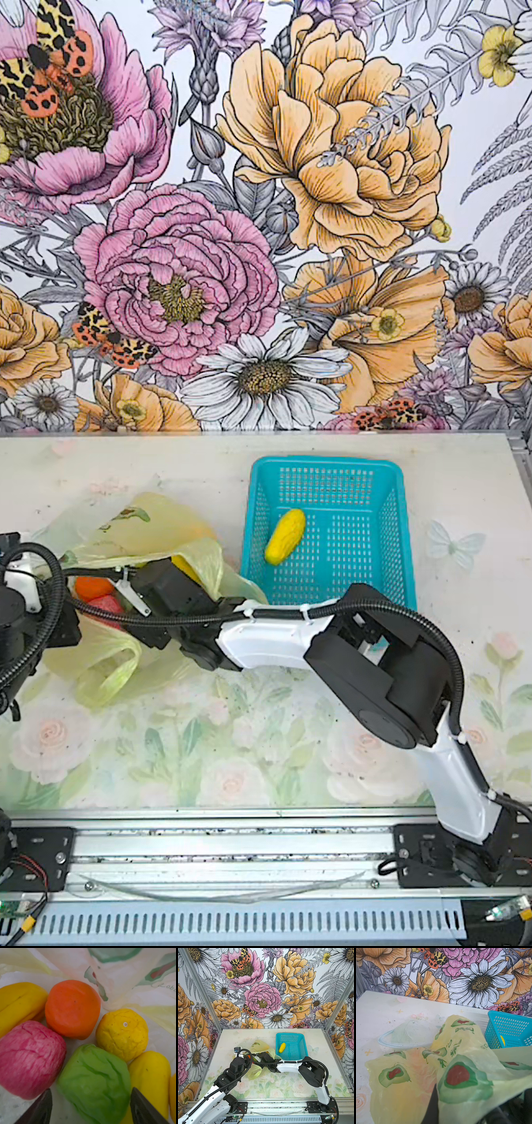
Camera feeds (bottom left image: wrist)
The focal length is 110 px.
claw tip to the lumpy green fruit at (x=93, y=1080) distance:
0.4 in
